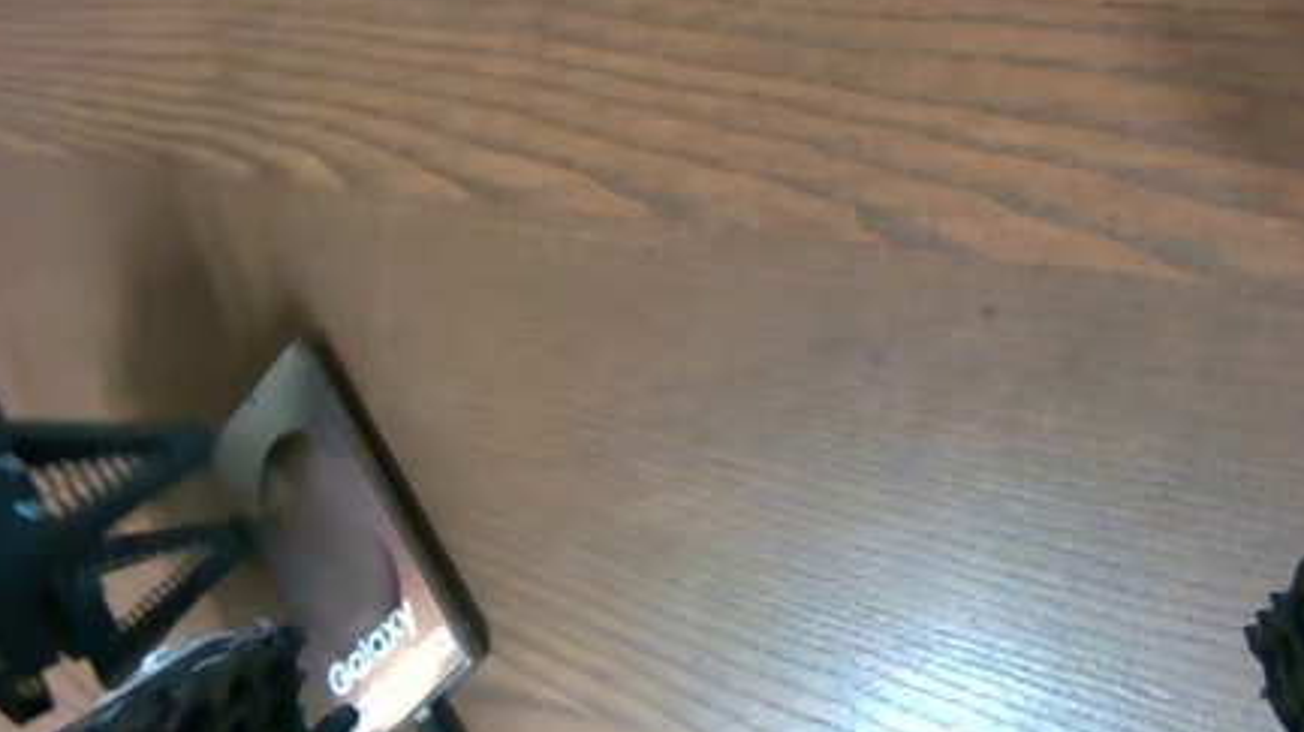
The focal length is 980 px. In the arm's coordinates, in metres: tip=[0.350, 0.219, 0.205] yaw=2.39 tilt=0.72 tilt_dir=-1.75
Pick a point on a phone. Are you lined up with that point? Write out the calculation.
Phone: pixel (368, 582)
Where the gripper would land if lowered vertically: (1070, 548)
Error right in the picture ≈ -0.273 m
Error up in the picture ≈ -0.023 m
Picture right, in the arm's axes = (cos(yaw), sin(yaw)) = (cos(2.39), sin(2.39)) = (-0.731, 0.683)
Picture up, in the arm's axes = (-sin(yaw), cos(yaw)) = (-0.683, -0.731)
Move = error right · picture right + error up · picture up = -0.273 · (-0.731, 0.683) + (-0.023) · (-0.683, -0.731) = (0.215, -0.170) m
Goal = tip + move = (0.350, 0.219) + (0.215, -0.170) = (0.565, 0.049) m
Length of the move = √(0.215² + (-0.170)²) = 0.274 m
Lined up (within 0.02 m)? 0.274 ≥ 0.02, so no
